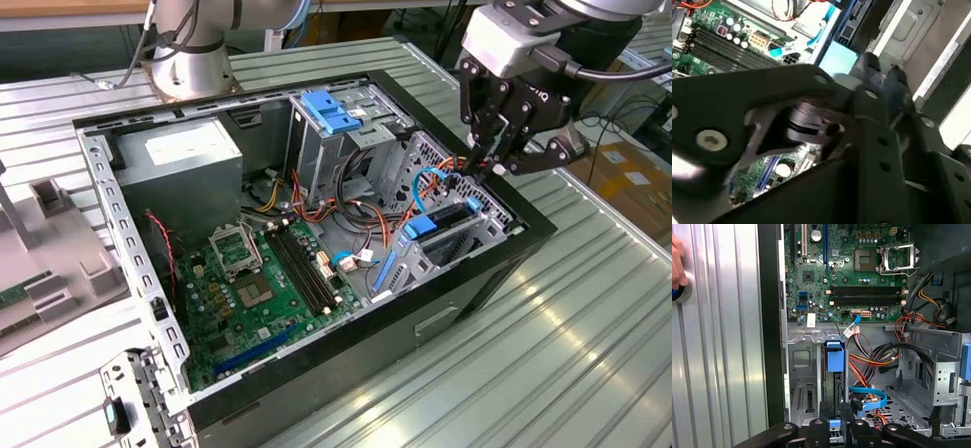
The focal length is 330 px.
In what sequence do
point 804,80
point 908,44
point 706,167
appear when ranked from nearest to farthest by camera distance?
point 706,167, point 804,80, point 908,44

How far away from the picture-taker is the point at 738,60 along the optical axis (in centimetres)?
38.2

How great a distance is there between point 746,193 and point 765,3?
25.8 centimetres

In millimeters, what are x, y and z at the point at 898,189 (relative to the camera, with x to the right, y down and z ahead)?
(18, 19, 77)

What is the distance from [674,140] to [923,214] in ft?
0.202

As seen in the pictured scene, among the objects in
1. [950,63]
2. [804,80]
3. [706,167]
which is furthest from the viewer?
[950,63]

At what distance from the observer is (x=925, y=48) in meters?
0.336

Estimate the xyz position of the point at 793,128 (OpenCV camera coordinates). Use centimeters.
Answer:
(-0.9, 0.5, 11.1)

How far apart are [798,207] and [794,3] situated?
0.302m

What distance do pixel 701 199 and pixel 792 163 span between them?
370 millimetres

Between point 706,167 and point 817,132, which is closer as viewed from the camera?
point 706,167

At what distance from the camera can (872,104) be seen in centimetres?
11.3

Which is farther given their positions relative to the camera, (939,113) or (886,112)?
(939,113)

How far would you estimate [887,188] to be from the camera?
76 mm

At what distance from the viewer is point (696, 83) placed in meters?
0.085

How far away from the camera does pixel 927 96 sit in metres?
0.220

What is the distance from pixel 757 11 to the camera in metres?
0.370

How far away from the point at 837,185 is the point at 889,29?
16.3 cm

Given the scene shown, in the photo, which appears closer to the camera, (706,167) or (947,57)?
(706,167)

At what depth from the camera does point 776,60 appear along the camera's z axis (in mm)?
375

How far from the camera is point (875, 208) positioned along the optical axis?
0.069 metres

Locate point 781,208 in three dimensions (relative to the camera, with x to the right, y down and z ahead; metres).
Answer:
(-0.008, 0.020, 0.070)

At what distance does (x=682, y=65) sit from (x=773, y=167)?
0.167m
